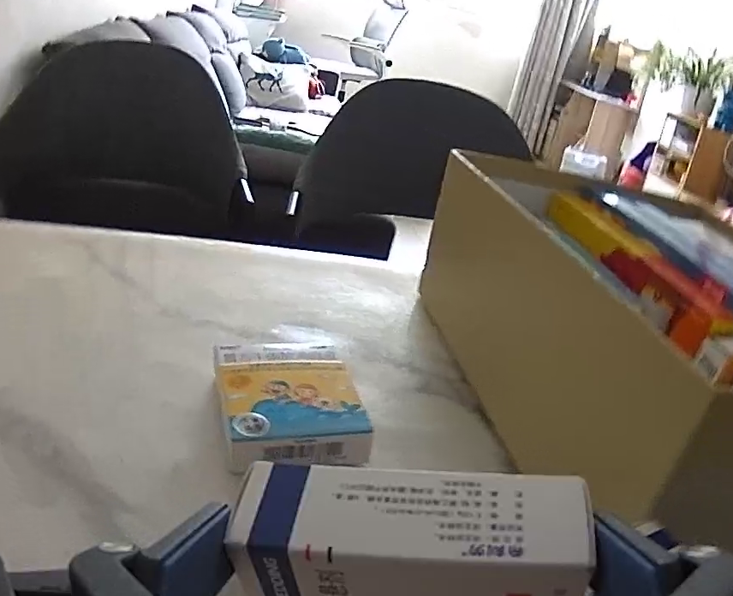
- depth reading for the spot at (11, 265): 41.3 centimetres
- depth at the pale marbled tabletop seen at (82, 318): 37.0 centimetres
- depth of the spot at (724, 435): 19.6 centimetres
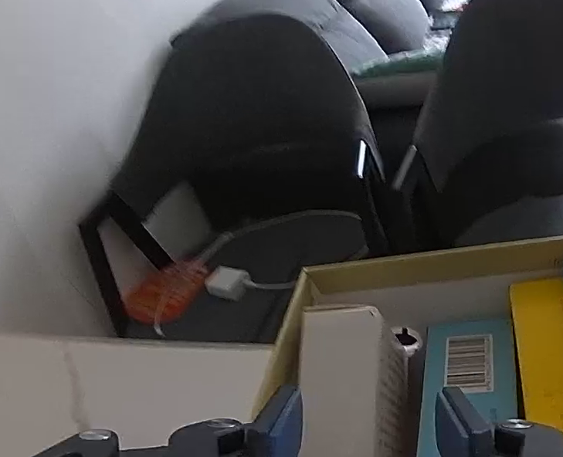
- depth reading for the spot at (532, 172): 90.3 centimetres
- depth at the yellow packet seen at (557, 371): 17.7 centimetres
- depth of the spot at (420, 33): 185.2 centimetres
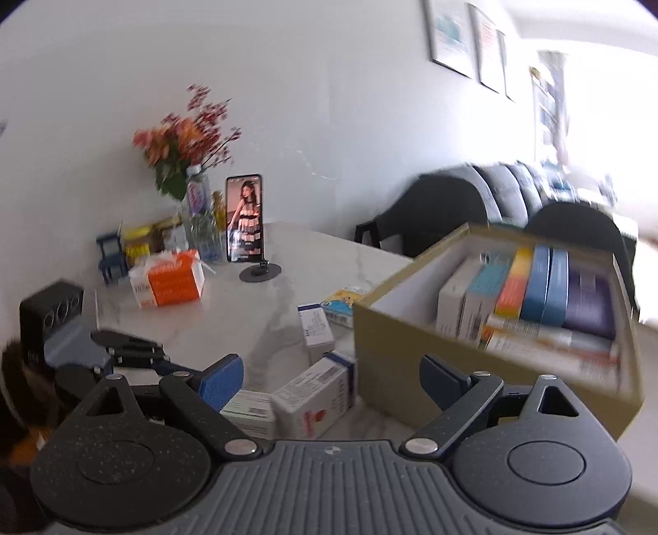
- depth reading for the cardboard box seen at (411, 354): 24.0 centimetres
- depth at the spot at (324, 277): 58.6 centimetres
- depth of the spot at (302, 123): 94.9 centimetres
